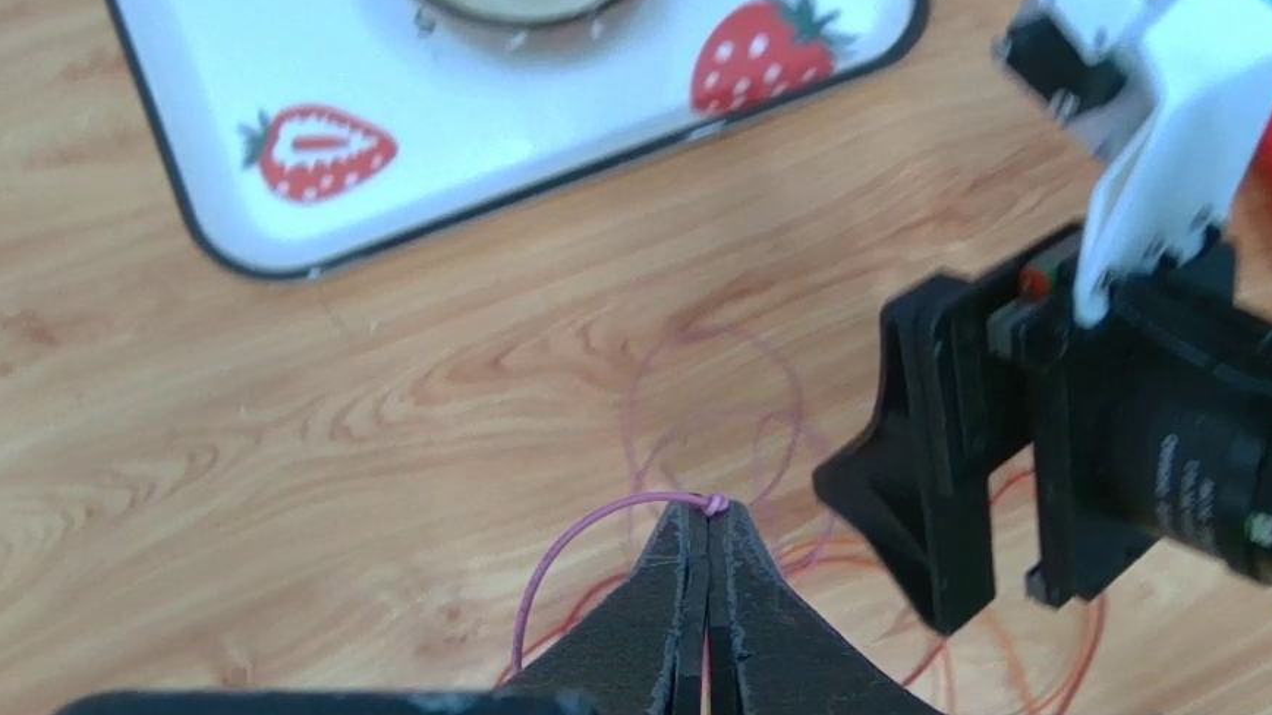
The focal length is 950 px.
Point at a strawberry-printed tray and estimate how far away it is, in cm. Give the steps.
Location: (365, 119)
Edge pixels: (137, 75), (858, 75)
Size in the image = 858 − 137 = 721 px
Physical size ≈ 32.6 cm
Distance = focal length × physical size ÷ size in the image = 950 × 32.6 ÷ 721 = 43.0 cm
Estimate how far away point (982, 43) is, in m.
0.464
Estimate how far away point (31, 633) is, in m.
0.390
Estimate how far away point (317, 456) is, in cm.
41.0
